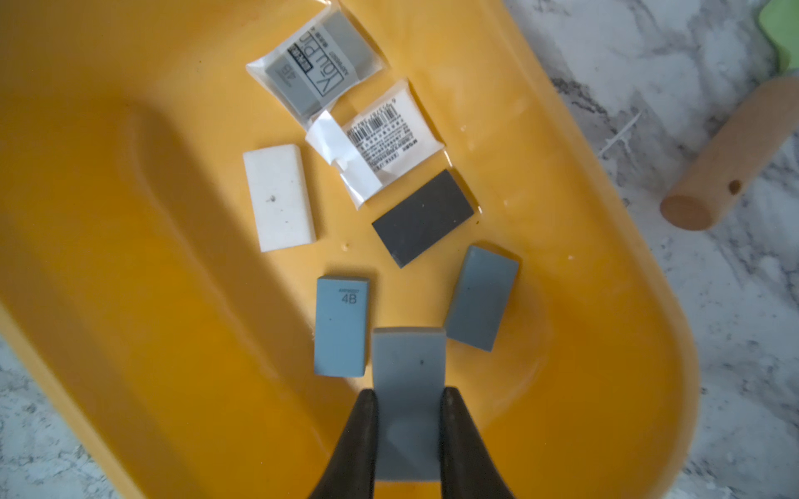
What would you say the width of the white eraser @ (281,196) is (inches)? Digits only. 1.0
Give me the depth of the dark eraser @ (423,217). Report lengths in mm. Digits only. 137
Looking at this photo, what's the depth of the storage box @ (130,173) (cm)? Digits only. 12.4
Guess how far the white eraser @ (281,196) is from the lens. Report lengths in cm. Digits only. 13.2
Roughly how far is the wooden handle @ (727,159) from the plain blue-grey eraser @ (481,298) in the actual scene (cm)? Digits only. 12.6
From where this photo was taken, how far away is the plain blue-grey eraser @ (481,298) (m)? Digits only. 0.141
